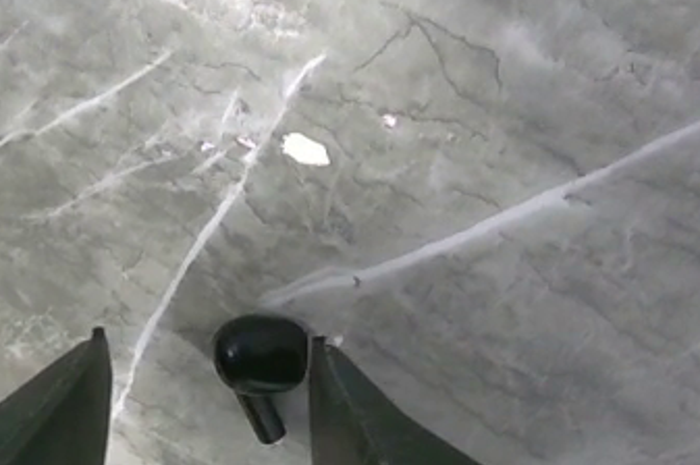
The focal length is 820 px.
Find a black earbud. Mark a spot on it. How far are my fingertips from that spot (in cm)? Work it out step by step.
Where the fingertips would meet: pixel (206, 362), depth ≈ 14.9 cm
Black earbud: pixel (258, 349), depth ≈ 15.1 cm
Ahead = object depth − fingertip depth = 15.1 − 14.9 = 0.2 cm
Right of the fingertips ≈ 1.0 cm
Down from the fingertips ≈ -0.2 cm
Distance = √(ahead² + right² + down²) = √(0.2² + 1.0² + (-0.2)²) = 1.0 cm
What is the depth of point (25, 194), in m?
0.164
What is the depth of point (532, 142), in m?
0.128
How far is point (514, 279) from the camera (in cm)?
13.9
